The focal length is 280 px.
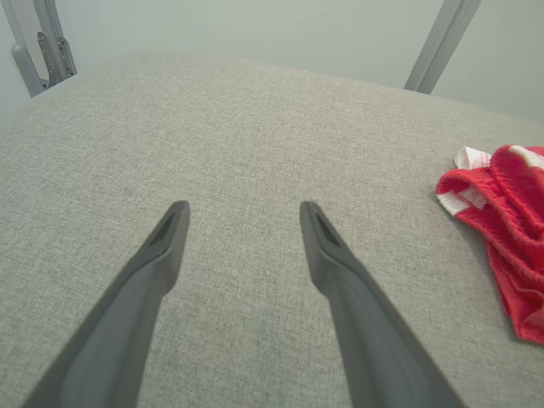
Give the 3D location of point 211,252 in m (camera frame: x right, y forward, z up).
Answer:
(-0.037, 0.167, -0.029)

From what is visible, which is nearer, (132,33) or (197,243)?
(197,243)

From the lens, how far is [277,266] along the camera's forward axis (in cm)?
16.8

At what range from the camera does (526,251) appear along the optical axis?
0.560 feet

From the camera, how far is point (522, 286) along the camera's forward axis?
0.553 feet

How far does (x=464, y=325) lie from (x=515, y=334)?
0.03 metres

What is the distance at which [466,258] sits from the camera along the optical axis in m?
0.19

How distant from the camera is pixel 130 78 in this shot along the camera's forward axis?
31.1 centimetres

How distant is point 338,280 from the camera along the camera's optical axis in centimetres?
7.8

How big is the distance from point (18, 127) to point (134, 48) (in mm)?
627

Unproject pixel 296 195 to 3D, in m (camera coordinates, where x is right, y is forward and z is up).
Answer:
(0.017, 0.206, 0.006)

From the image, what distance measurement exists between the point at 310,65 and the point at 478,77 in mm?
382

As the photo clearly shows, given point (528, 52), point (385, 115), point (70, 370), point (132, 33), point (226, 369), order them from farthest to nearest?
point (132, 33), point (528, 52), point (385, 115), point (226, 369), point (70, 370)

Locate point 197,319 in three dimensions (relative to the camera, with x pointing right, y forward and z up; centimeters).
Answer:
(-3.9, 14.2, -6.1)

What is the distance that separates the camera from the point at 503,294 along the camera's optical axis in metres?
0.18

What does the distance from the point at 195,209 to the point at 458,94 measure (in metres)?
0.77

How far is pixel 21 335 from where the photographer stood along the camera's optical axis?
12.2 cm

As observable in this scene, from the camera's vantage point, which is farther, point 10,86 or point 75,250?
point 10,86

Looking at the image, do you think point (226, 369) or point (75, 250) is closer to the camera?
point (226, 369)

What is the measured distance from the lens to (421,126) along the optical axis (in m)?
0.31

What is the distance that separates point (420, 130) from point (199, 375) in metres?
0.30

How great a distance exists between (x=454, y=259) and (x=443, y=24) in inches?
24.86

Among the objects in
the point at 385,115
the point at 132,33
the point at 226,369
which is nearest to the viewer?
the point at 226,369
